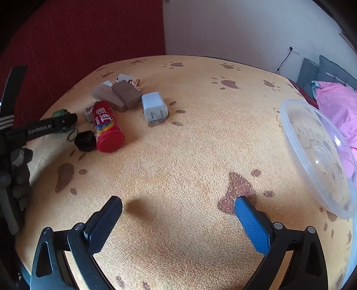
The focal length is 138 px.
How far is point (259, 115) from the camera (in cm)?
18.7
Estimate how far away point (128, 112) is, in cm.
19.5
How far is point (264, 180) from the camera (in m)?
0.125
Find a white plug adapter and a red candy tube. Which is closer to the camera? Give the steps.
White plug adapter: at (154, 106), depth ≈ 16.5 cm
Red candy tube: at (107, 125), depth ≈ 14.0 cm
Comparison: 14.0 < 16.5
Closer to the camera: red candy tube
